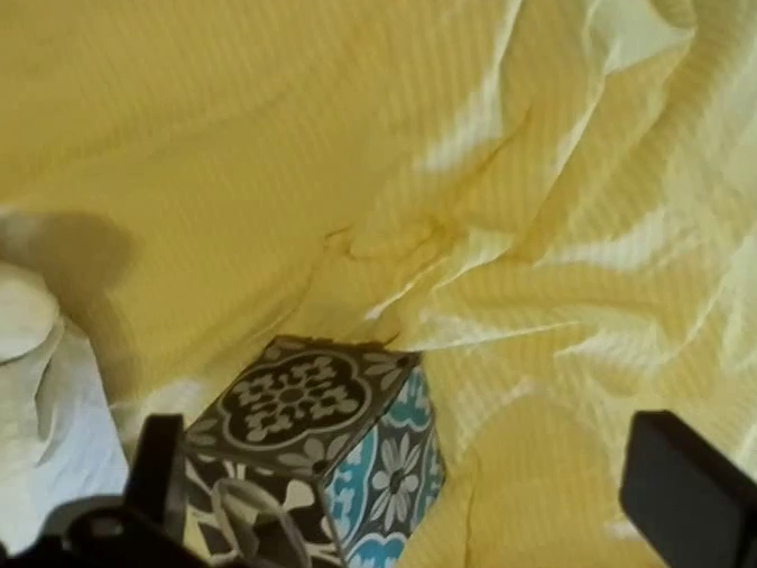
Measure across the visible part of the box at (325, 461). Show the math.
True size ≈ 15.7 cm
Edges: (208, 408), (429, 508)
Size in pixels = √((429 - 208)² + (508 - 408)²) = 243 px
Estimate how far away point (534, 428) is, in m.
0.523
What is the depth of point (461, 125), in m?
0.429
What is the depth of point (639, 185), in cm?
44.6
